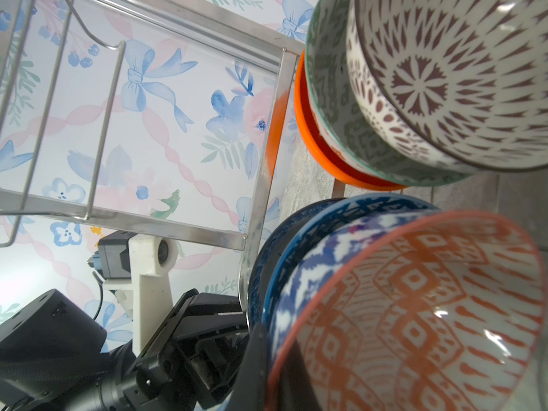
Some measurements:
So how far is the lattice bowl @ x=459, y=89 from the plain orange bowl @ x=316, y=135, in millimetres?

66 mm

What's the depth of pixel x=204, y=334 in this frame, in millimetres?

176 mm

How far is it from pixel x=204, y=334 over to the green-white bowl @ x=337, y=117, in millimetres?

170 mm

